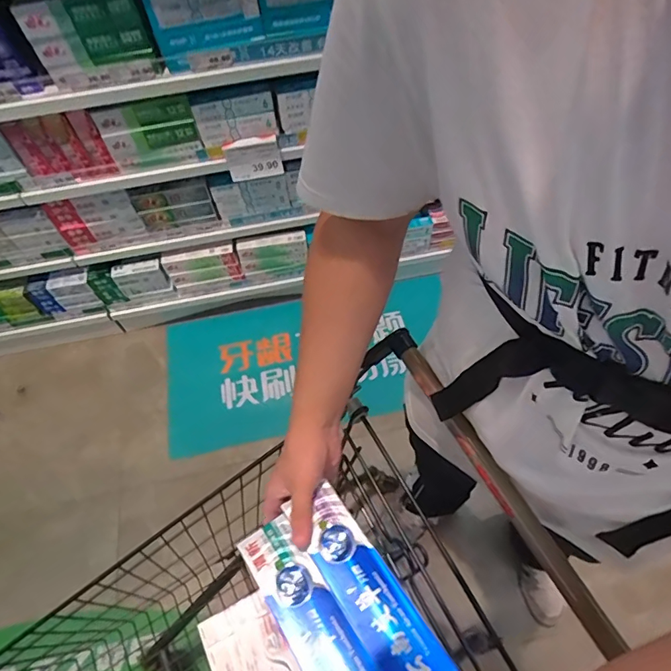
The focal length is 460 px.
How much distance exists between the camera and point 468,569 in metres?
1.266

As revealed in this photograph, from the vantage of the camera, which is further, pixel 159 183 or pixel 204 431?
pixel 204 431

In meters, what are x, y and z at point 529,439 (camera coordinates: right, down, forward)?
(0.161, 0.086, 0.383)

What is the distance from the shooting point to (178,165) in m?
1.189

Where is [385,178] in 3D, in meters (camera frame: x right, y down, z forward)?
(0.040, -0.127, 0.376)

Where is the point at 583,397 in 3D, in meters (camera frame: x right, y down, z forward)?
(0.181, 0.045, 0.339)

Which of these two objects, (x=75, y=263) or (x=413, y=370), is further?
(x=75, y=263)

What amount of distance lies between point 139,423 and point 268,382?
17.99 inches

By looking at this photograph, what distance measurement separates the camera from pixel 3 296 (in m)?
1.437

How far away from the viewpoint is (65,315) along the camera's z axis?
1511mm

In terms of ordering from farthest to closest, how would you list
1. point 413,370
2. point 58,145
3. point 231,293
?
1. point 231,293
2. point 58,145
3. point 413,370

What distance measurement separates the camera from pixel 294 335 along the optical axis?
1594mm

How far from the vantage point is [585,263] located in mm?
257

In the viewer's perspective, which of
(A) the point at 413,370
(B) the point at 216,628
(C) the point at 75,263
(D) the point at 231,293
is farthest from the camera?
(D) the point at 231,293

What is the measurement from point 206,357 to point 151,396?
232 mm

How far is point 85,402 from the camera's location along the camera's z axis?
1.564 metres

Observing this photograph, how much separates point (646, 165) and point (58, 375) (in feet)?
5.820

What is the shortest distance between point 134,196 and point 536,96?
1.233 metres

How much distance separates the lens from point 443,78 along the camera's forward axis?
0.248 meters

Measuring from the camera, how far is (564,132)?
22.2 cm

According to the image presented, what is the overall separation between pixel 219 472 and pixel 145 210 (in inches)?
30.66

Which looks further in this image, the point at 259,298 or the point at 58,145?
the point at 259,298

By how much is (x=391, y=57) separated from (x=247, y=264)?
127.8 centimetres
